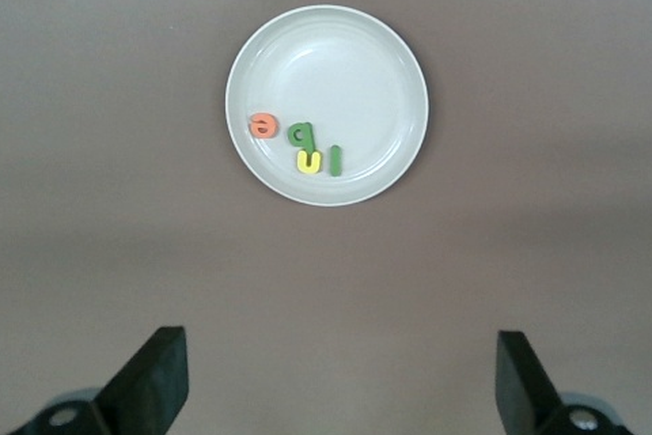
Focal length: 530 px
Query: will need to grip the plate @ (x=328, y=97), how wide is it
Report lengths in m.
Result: Approximately 0.197 m.
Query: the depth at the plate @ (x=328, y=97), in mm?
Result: Somewhere near 534 mm.
